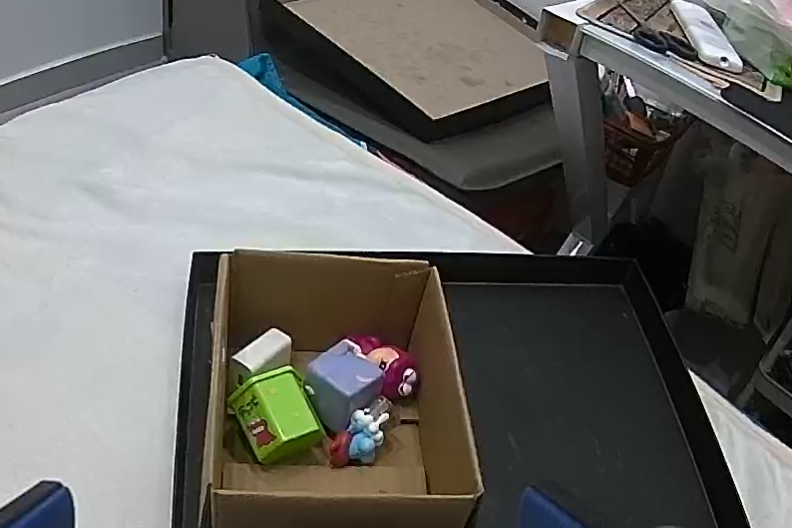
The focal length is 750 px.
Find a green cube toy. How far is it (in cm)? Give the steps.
Position in the image: (275, 419)
Edge pixels: (255, 375), (295, 460)
Size in pixels = √((295 - 255)² + (460 - 375)²) = 94 px
True size ≈ 5.9 cm
Depth = focal length × true size / size in pixels = 750 × 5.9 / 94 = 47.1 cm
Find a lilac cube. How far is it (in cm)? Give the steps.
Position in the image: (345, 384)
Edge pixels: (314, 357), (363, 408)
Size in pixels = √((363 - 314)² + (408 - 357)²) = 71 px
True size ≈ 4.6 cm
Depth = focal length × true size / size in pixels = 750 × 4.6 / 71 = 48.6 cm
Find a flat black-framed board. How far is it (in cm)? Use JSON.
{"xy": [408, 48], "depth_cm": 95.3}
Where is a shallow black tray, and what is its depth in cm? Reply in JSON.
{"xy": [568, 407], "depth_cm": 53.3}
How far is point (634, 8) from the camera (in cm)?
61.2
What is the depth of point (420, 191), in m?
0.717
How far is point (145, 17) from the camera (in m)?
1.773
